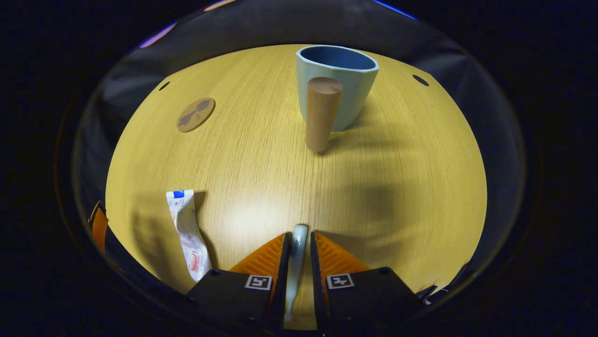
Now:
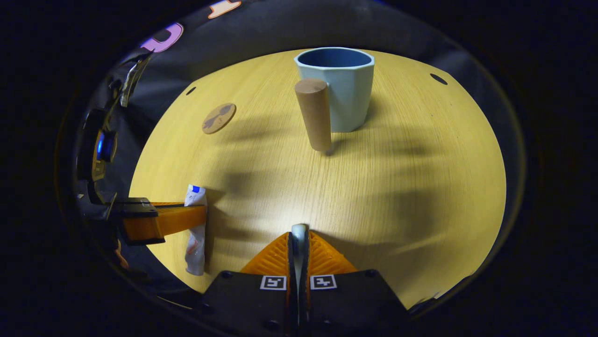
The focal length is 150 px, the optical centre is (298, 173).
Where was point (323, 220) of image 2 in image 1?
[322, 220]
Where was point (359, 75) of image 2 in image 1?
[366, 76]
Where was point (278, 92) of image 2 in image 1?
[262, 87]
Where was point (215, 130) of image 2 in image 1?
[192, 128]
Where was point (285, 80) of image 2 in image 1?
[269, 74]
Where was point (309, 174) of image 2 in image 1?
[303, 175]
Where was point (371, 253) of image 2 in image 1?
[370, 247]
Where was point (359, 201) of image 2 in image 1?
[354, 200]
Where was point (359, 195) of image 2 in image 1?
[354, 194]
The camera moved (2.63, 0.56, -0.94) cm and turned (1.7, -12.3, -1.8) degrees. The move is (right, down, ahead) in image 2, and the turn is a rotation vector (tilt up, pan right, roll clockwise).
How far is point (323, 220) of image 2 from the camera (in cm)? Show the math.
Match in image 1: (322, 220)
Lens distortion: too large to triangulate
Estimated depth ≈ 13.9 cm
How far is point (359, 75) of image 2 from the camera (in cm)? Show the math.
Match in image 1: (366, 76)
Lens distortion: too large to triangulate
Estimated depth ≈ 8.6 cm
